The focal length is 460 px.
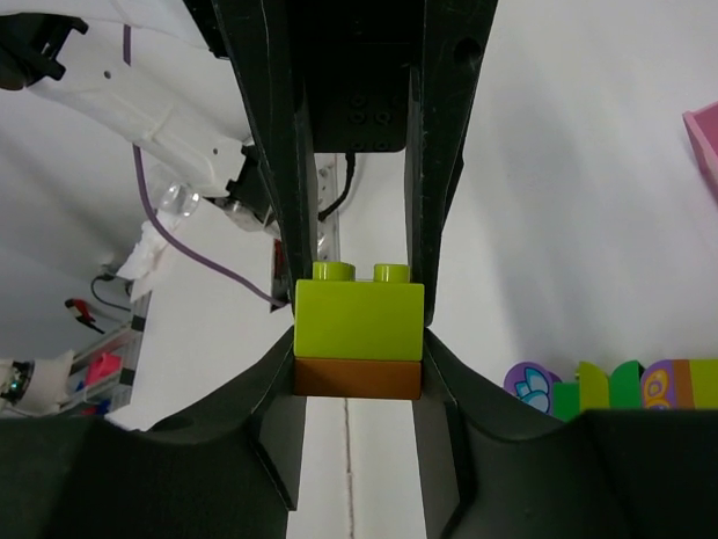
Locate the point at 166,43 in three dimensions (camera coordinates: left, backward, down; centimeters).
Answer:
(32.4, -76.7, -37.9)

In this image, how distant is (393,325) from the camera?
111mm

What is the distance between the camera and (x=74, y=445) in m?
0.033

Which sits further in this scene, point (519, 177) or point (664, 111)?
point (519, 177)

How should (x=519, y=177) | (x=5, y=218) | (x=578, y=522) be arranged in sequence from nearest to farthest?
(x=578, y=522) < (x=519, y=177) < (x=5, y=218)

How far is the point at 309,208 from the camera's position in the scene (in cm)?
13.8

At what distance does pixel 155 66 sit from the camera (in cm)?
79.6

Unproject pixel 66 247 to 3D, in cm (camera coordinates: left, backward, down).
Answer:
(80.4, -125.6, -6.0)

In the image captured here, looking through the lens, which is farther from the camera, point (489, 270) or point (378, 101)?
point (489, 270)

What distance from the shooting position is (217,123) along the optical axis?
90.7cm

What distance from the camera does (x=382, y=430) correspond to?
0.450 metres

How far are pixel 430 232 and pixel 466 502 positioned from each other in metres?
0.079

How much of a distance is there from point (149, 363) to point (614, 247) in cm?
77.5

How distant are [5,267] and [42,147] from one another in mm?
535

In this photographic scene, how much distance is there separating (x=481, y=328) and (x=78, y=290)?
4.698 feet

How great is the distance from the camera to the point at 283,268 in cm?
66.3

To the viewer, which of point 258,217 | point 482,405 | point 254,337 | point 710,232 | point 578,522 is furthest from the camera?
point 254,337

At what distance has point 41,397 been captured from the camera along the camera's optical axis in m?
0.978

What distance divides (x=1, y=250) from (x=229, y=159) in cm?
109.8

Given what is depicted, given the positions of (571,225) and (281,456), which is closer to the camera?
(281,456)

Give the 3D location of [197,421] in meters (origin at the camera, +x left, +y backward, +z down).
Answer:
(0.027, -0.075, 0.025)

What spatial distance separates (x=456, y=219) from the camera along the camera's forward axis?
490 millimetres

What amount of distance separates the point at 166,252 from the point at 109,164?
25.4cm
